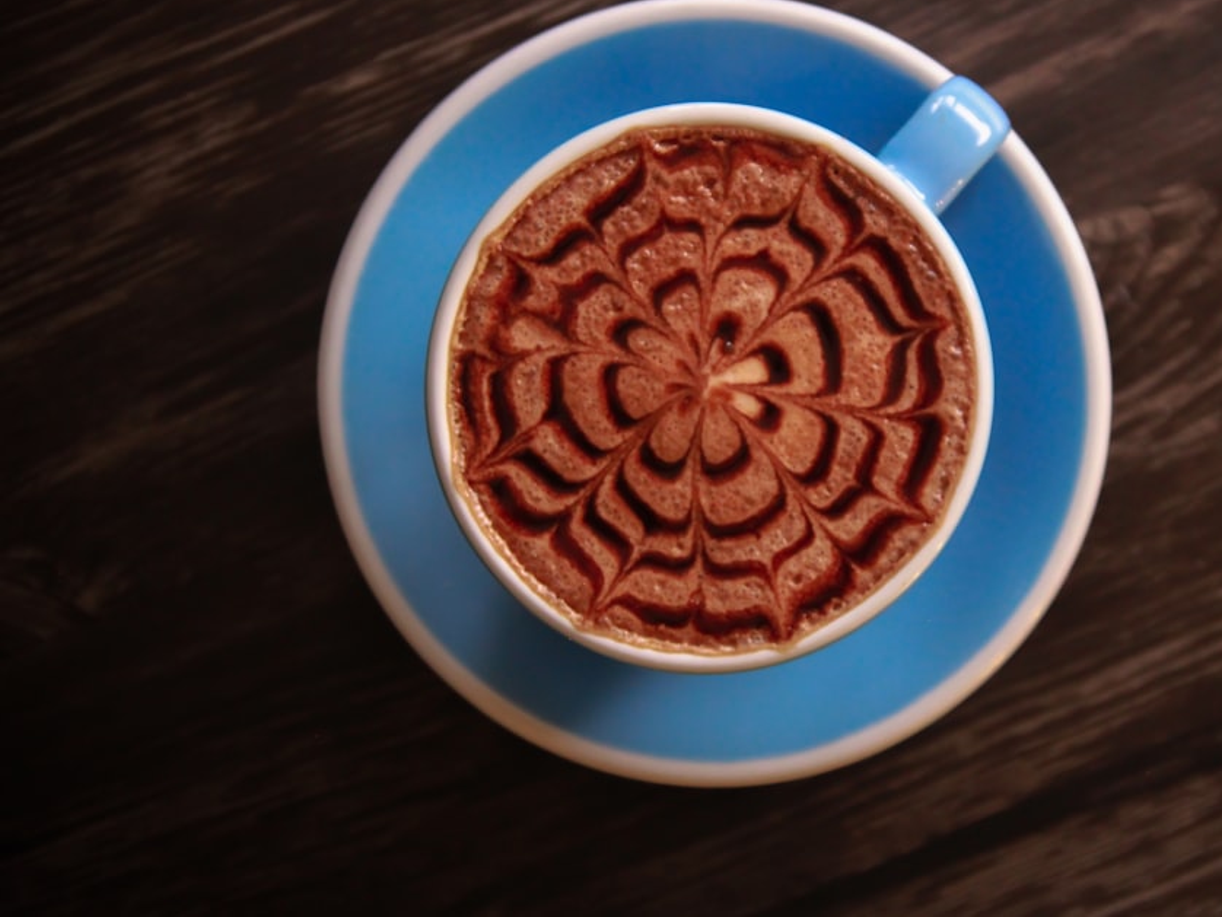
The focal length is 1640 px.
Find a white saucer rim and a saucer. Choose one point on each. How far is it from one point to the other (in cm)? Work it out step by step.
White saucer rim: at (569, 739), depth ~ 30.8 cm
Saucer: at (845, 671), depth ~ 31.4 cm
Gap in the image plane ~ 5.3 cm
Depth gap = 31.4 - 30.8 = 0.6 cm
Straight-line distance = sqrt(gap in the image plane**2 + depth gap**2) = sqrt(5.3**2 + 0.6**2) = 5.3 cm
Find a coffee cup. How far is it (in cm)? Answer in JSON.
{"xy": [719, 379], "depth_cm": 28.7}
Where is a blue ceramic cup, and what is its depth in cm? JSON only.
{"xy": [907, 182], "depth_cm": 29.1}
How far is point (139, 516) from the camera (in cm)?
34.5
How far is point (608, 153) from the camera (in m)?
0.284
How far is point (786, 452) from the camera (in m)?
0.288
